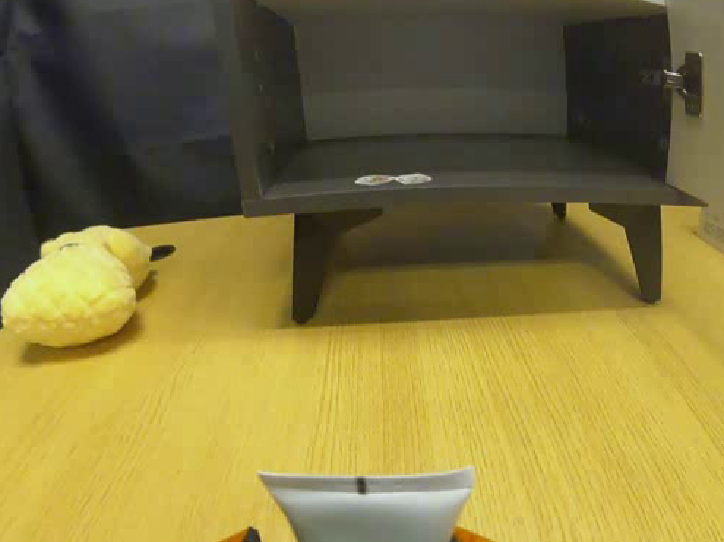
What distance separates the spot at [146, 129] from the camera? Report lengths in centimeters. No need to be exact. 79 cm
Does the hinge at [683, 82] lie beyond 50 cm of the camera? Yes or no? no
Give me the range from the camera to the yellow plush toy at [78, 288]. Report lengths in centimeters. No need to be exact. 38 cm
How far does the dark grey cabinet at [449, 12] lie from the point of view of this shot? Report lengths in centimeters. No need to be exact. 44 cm
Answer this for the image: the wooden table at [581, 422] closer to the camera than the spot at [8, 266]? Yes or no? yes
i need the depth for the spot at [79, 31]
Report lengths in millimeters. 692 mm
